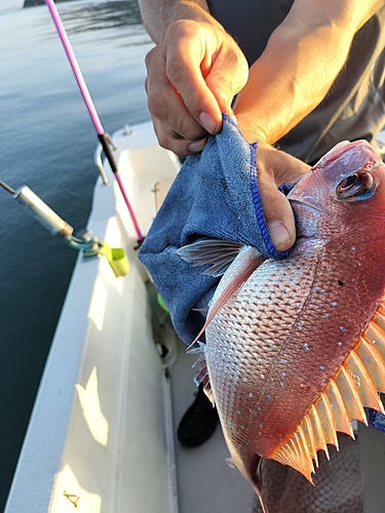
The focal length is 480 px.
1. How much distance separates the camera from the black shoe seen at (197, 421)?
It's roughly 115.0 cm from the lens.
